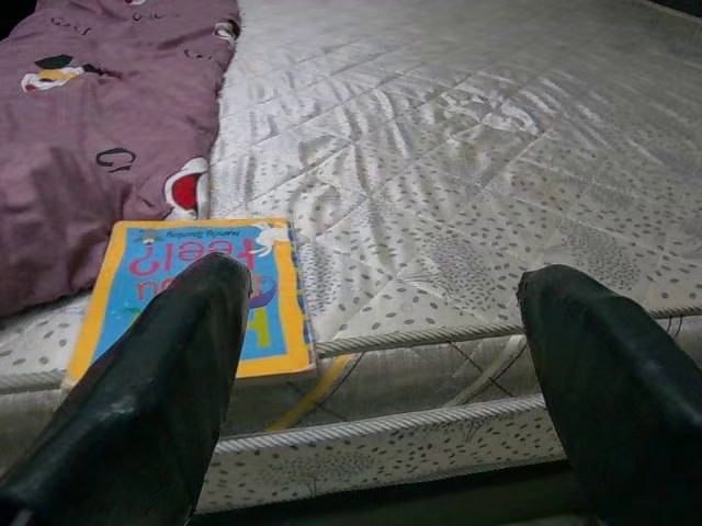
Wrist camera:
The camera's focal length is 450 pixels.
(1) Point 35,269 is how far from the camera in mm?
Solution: 354 mm
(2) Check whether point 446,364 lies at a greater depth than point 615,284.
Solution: Nope
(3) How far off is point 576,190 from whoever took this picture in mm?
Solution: 543 mm
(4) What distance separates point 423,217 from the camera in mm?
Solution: 486 mm
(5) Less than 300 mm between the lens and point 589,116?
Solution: Nope
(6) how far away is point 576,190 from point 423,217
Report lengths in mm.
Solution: 207 mm
